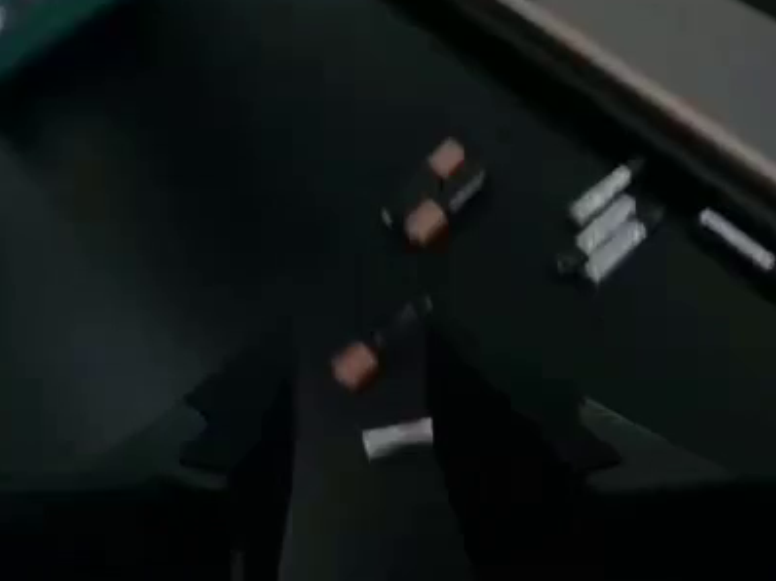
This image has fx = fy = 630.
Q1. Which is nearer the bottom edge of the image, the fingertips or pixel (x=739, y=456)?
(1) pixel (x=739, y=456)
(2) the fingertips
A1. 1

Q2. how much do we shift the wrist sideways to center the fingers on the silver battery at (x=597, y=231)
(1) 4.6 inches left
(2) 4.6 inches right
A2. 2

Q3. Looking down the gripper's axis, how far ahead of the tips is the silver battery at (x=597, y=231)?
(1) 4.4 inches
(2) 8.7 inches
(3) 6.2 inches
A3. 3

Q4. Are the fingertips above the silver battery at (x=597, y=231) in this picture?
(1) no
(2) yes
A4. 1

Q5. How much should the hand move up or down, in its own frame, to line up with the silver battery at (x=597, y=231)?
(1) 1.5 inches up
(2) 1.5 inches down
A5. 2

